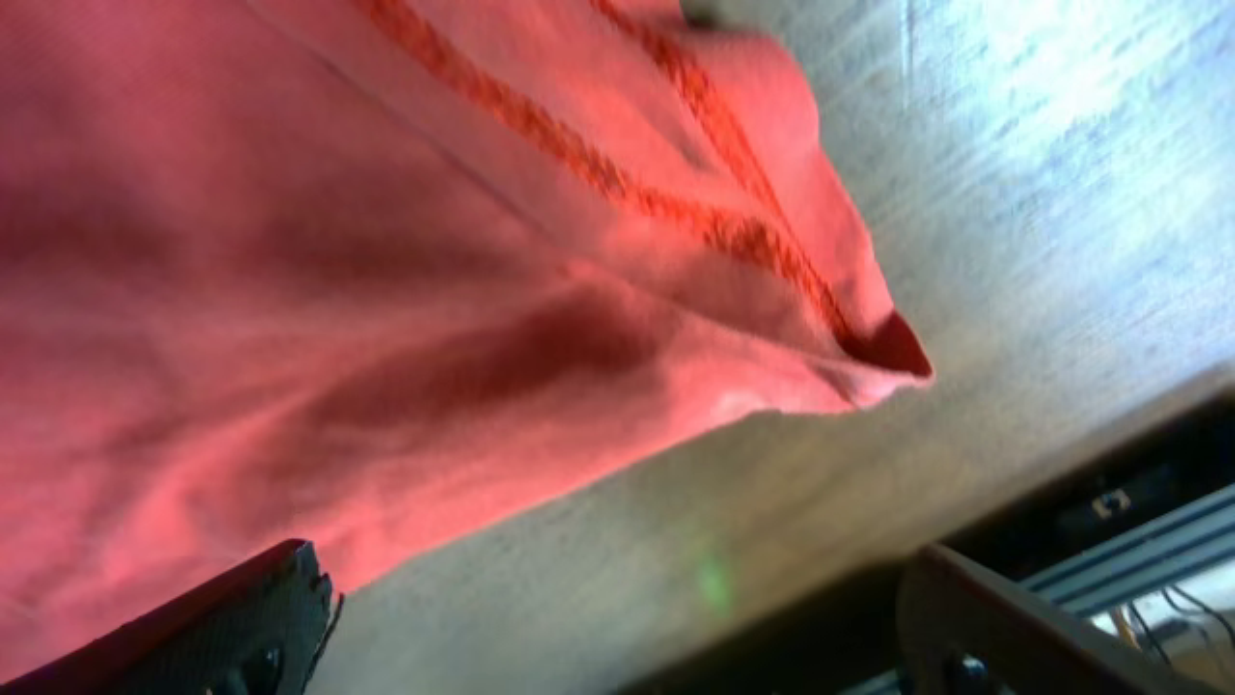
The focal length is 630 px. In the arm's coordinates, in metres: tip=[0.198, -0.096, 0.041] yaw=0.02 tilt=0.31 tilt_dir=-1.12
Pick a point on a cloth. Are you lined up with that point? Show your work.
Cloth: at (435, 244)
Where the gripper would land: (582, 360)
Gap right in the picture ≈ -0.025 m
Gap up in the picture ≈ 0.029 m
Picture right, in the arm's axes = (cos(yaw), sin(yaw)) = (cos(0.02), sin(0.02)) = (1.000, 0.020)
Picture up, in the arm's axes = (-sin(yaw), cos(yaw)) = (-0.020, 1.000)
Move = gap right * picture right + gap up * picture up = -0.025 * (1.000, 0.020) + 0.029 * (-0.020, 1.000) = (-0.026, 0.029) m
New position = tip + move = (0.198, -0.096) + (-0.026, 0.029) = (0.172, -0.067) m
Distance to move = sqrt((-0.026)^2 + 0.029^2) = 0.039 m
Lined up (within 0.02 m)? 0.039 >= 0.02, so no
